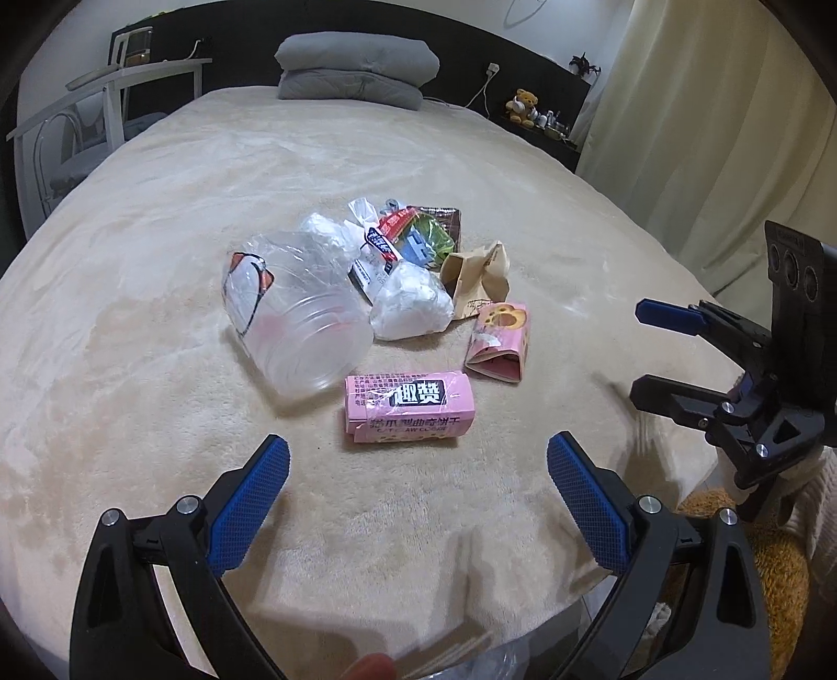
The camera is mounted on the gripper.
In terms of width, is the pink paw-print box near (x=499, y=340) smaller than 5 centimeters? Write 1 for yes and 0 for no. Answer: 1
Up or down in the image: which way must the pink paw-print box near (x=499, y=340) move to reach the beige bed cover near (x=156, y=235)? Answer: up
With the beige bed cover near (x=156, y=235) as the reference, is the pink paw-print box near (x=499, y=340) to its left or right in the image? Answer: right
